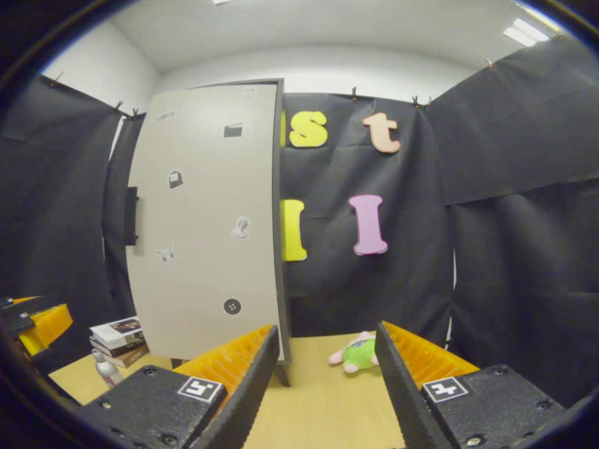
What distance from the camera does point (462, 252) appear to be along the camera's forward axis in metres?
0.844

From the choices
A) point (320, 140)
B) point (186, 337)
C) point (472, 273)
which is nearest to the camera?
point (186, 337)

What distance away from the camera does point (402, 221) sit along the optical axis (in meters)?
0.993

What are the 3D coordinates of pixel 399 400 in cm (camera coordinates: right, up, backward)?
(4.2, -8.8, -6.7)

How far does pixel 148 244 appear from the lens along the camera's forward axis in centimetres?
46.2

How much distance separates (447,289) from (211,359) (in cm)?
113.2

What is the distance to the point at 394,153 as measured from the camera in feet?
3.421

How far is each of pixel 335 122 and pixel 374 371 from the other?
4.040 ft

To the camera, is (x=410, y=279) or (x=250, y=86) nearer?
(x=250, y=86)

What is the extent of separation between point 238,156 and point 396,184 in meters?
0.777

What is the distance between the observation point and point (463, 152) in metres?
0.800

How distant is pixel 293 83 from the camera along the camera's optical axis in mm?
1169

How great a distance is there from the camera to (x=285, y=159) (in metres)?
1.070

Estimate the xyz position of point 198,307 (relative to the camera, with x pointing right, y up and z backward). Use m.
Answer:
(-0.232, -0.205, -0.458)

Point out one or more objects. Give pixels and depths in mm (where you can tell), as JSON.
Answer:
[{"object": "bottle", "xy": [106, 368]}, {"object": "cabinet", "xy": [206, 224], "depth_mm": 482}]

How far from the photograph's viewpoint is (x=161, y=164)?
0.483 m

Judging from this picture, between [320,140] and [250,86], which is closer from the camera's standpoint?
[250,86]

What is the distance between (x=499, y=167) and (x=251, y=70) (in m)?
1.591
